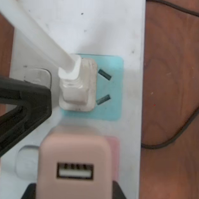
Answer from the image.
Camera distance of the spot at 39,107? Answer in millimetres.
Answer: It's 110 mm away.
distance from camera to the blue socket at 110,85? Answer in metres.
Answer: 0.122 m or so.
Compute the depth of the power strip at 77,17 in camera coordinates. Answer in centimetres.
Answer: The depth is 12.3 cm.
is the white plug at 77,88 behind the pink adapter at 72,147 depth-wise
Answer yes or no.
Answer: Yes
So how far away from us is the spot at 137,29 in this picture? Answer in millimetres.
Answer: Around 126 mm.
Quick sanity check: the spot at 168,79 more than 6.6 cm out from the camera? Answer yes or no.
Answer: Yes
